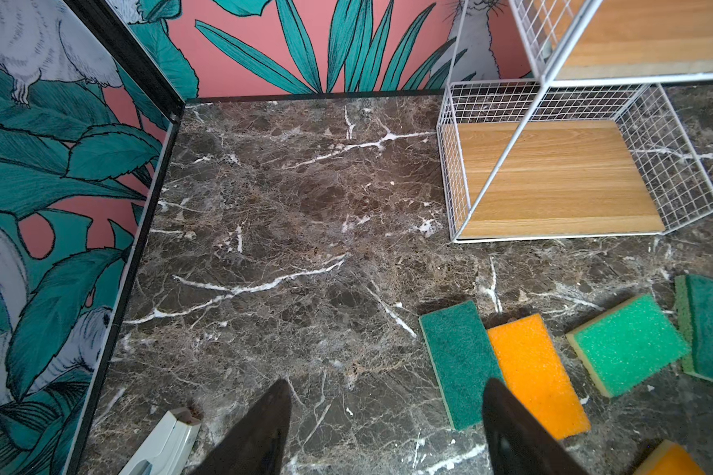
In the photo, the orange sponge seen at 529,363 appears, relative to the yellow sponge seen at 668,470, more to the left.
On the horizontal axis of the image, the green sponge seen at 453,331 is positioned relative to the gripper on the right.
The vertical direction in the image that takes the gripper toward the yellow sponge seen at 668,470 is down.
